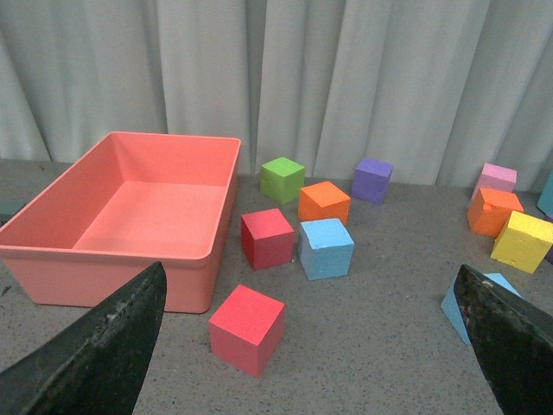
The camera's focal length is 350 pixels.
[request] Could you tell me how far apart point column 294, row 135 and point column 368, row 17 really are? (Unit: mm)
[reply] About 245 millimeters apart.
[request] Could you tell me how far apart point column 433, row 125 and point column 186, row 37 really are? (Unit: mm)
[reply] About 498 millimeters apart.
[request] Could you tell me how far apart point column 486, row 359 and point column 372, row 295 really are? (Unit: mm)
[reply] About 404 millimeters apart.
